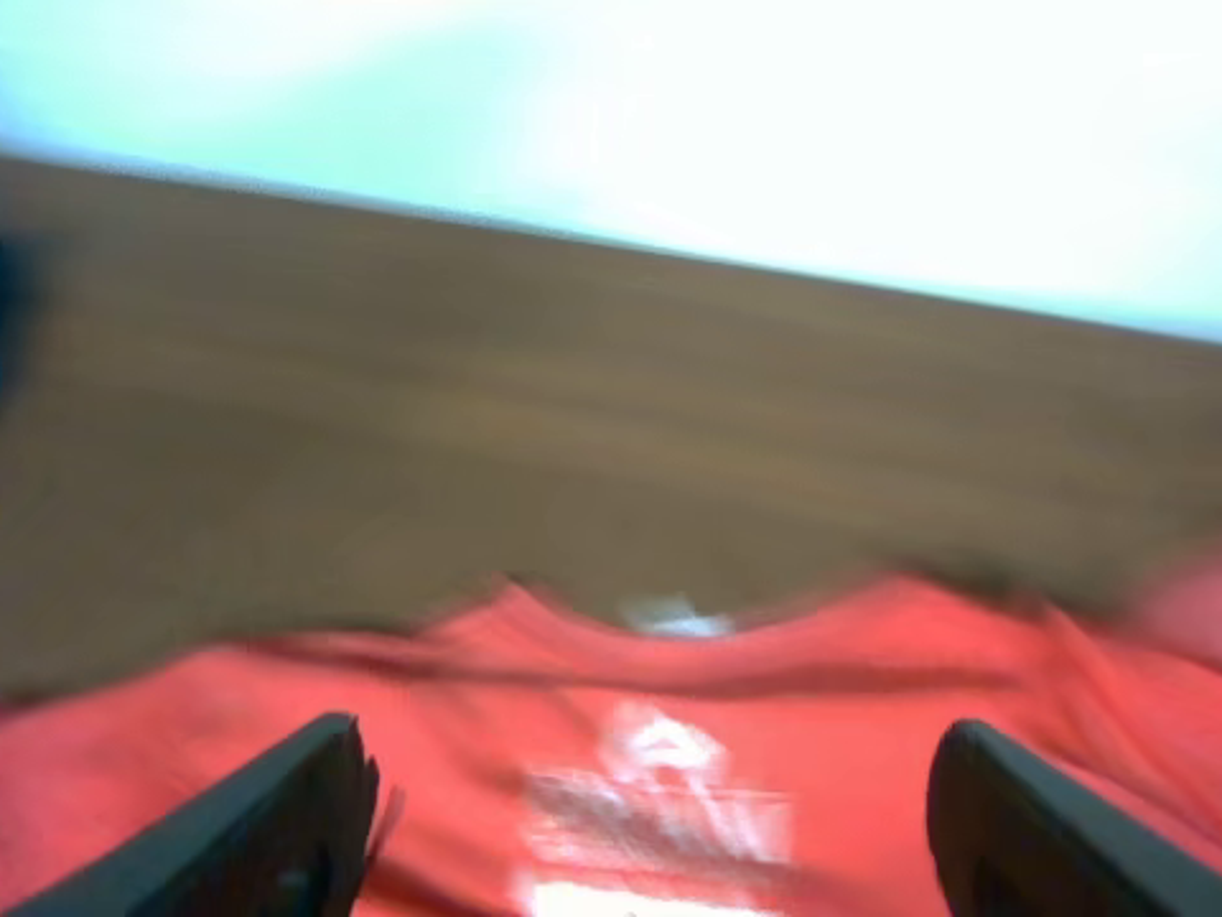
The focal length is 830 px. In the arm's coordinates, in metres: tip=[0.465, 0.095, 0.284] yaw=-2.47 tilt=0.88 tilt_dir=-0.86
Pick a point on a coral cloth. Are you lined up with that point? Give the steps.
Coral cloth: pixel (635, 775)
Going straight down, the gripper lands at: (678, 828)
Offset right in the image ≈ -0.019 m
Offset up in the image ≈ 0.021 m
Image right, in the arm's axes = (cos(yaw), sin(yaw)) = (cos(-2.47), sin(-2.47)) = (-0.783, -0.622)
Image up, in the arm's axes = (-sin(yaw), cos(yaw)) = (0.622, -0.783)
Move = offset right × image right + offset up × image up = -0.019 × (-0.783, -0.622) + 0.021 × (0.622, -0.783) = (0.028, -0.005) m
New position = tip + move = (0.465, 0.095) + (0.028, -0.005) = (0.493, 0.090) m
Length of the move = √(0.028² + (-0.005)²) = 0.028 m
Lined up (within 0.02 m)? 0.028 ≥ 0.02, so no
